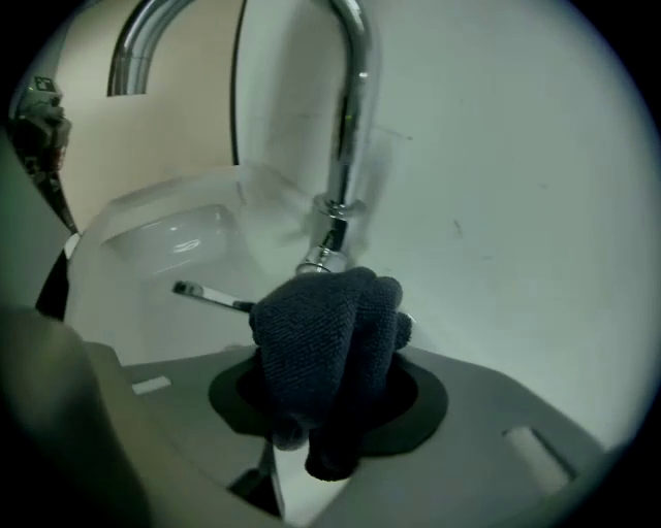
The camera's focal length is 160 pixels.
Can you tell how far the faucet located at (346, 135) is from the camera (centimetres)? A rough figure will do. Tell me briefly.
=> Looking through the camera, the faucet located at (346, 135) is about 8 cm away.
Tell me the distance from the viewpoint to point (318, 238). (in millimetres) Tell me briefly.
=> The camera is separated from point (318, 238) by 135 mm.
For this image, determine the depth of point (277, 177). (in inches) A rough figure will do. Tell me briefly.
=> Point (277, 177) sits 13 in from the camera.
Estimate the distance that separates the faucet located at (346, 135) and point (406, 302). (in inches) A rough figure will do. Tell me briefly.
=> Straight-line distance, the faucet located at (346, 135) to point (406, 302): 7 in.
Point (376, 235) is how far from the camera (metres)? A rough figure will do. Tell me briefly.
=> The camera sees point (376, 235) at a depth of 0.17 m.
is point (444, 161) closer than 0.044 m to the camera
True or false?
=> False.
